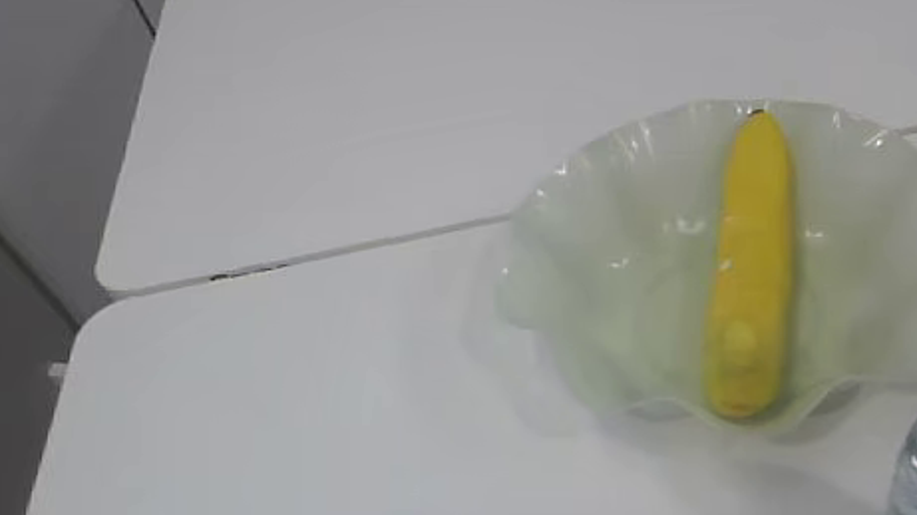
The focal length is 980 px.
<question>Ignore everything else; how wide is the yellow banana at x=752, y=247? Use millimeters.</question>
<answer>around 35mm</answer>
